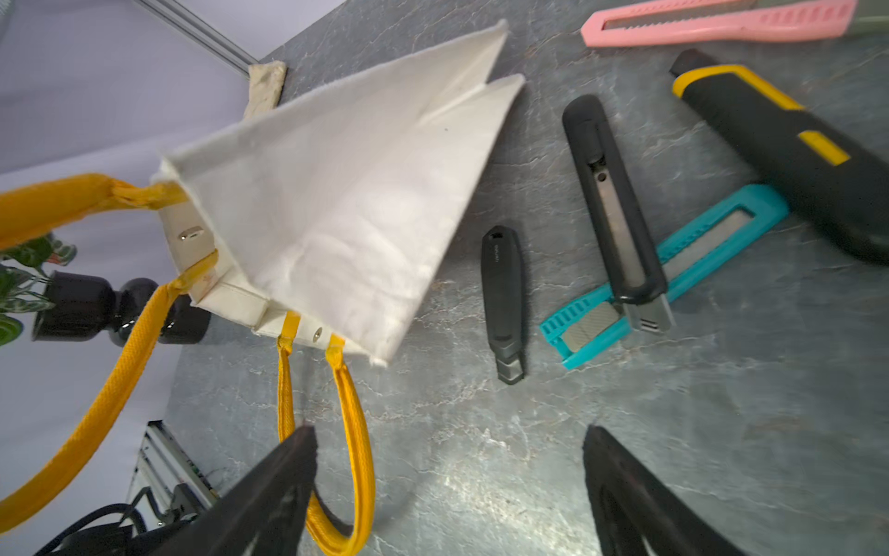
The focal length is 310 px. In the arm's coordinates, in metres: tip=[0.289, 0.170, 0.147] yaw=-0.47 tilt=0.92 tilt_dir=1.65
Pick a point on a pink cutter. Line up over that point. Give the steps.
Pink cutter: pixel (662, 22)
Where the gripper would land: (562, 407)
Gap right in the picture ≈ 0.088 m
Gap up in the picture ≈ 0.234 m
Picture right, in the arm's axes = (cos(yaw), sin(yaw)) = (cos(-0.47), sin(-0.47)) = (0.892, -0.453)
Picture up, in the arm's axes = (-sin(yaw), cos(yaw)) = (0.453, 0.892)
Move = gap right × picture right + gap up × picture up = 0.088 × (0.892, -0.453) + 0.234 × (0.453, 0.892) = (0.184, 0.169) m
New position = tip + move = (0.289, 0.170) + (0.184, 0.169) = (0.473, 0.339) m
Distance to move = √(0.184² + 0.169²) = 0.250 m
Already lined up (within 0.02 m)? 0.250 ≥ 0.02, so no
